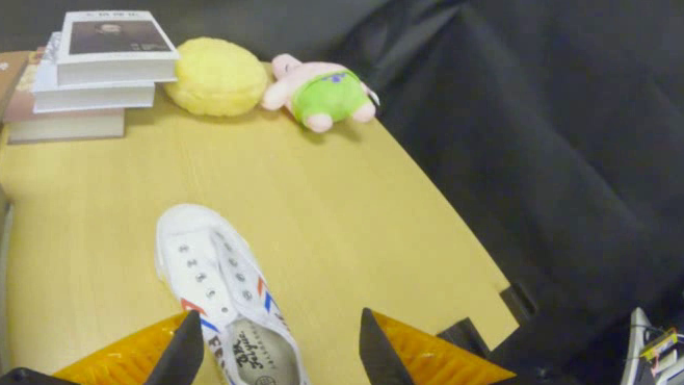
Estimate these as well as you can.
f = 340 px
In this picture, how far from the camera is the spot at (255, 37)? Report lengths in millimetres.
778
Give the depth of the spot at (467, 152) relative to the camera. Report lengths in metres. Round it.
0.98
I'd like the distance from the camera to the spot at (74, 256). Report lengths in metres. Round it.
0.25
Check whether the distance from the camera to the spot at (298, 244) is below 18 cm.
no
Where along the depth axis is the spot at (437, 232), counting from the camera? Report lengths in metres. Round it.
0.50
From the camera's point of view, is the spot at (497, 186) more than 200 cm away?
no
